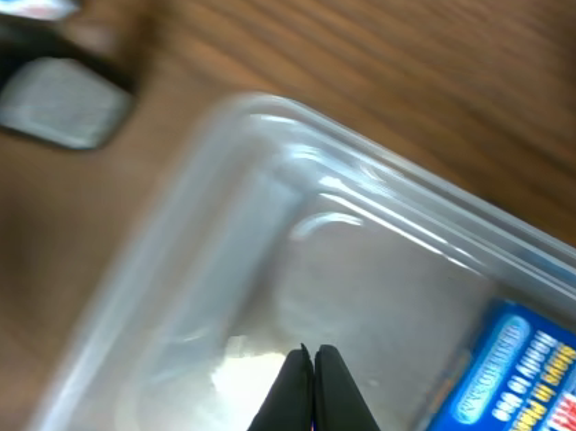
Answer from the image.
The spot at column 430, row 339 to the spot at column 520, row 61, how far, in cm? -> Approx. 13.6 cm.
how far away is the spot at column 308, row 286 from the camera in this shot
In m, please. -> Approx. 0.213 m.
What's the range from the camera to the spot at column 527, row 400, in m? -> Approx. 0.158 m.
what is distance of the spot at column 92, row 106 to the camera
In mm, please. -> Approx. 221 mm.
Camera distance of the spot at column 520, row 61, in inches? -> Approx. 7.9 in.
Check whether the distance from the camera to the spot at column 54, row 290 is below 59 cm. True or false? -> True.
